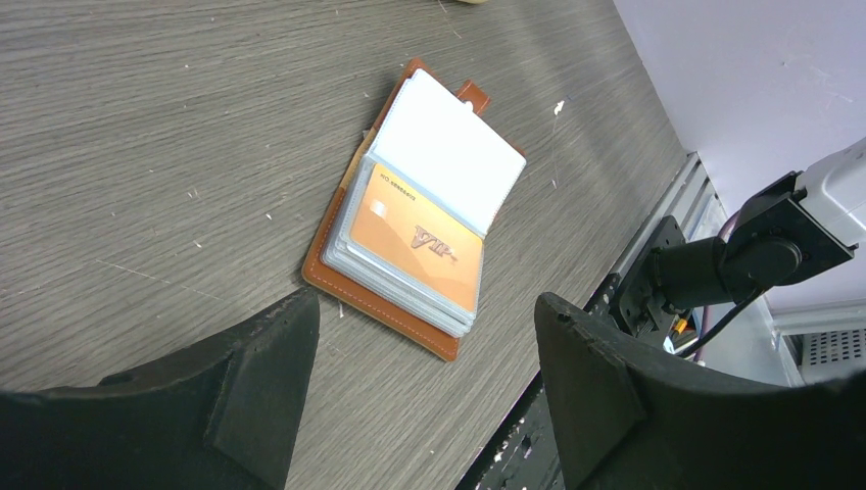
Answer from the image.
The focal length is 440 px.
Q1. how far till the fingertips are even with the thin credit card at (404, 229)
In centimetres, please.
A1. Estimated 7.7 centimeters.

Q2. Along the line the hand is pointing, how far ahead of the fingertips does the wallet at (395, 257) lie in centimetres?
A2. That'd be 5.8 centimeters.

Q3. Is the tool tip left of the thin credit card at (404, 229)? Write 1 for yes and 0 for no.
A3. 0

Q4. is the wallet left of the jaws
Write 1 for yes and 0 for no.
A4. 1

